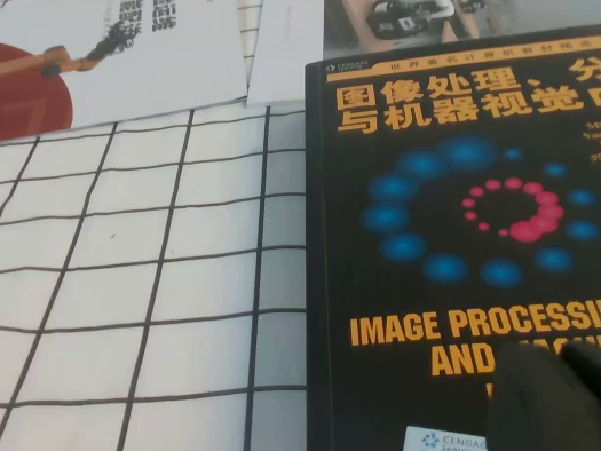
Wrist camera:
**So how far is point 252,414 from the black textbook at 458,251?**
9.9 cm

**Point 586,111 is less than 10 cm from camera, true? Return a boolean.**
false

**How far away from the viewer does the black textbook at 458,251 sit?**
26.2 cm

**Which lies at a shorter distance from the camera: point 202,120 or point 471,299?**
point 471,299

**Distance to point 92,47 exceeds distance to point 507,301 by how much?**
28.5 cm

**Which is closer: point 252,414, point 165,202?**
point 252,414

